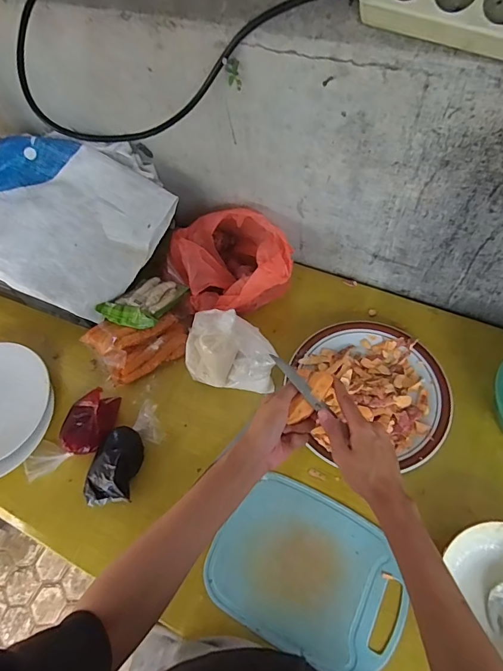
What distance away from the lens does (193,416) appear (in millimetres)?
643

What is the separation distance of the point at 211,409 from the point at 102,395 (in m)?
0.177

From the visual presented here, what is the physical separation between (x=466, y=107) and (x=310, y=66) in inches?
7.12

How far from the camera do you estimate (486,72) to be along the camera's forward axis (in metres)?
0.410

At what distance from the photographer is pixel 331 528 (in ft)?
1.814

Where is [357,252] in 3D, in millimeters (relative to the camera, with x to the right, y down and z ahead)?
(185, -145, 711)

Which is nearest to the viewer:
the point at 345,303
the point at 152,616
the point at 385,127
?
the point at 152,616

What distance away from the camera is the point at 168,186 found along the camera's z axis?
75.7 cm

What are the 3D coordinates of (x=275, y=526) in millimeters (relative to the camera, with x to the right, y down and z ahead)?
(33, 261, 557)

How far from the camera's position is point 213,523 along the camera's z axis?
0.402 metres

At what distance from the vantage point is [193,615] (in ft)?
1.697

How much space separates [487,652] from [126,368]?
56.1cm

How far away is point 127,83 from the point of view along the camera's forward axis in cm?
61.2

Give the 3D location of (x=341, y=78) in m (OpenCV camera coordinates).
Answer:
(0.105, -0.298, 0.472)

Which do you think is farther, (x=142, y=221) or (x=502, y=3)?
(x=142, y=221)

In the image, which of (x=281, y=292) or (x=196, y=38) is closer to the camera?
(x=196, y=38)

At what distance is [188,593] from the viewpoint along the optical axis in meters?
0.529

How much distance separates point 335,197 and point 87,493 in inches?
22.60

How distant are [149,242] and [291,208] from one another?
24.7cm

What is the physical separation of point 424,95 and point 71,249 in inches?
21.86

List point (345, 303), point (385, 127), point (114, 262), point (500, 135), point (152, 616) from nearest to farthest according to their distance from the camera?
1. point (152, 616)
2. point (500, 135)
3. point (385, 127)
4. point (114, 262)
5. point (345, 303)

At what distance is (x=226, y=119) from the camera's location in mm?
588

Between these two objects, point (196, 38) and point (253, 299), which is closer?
point (196, 38)
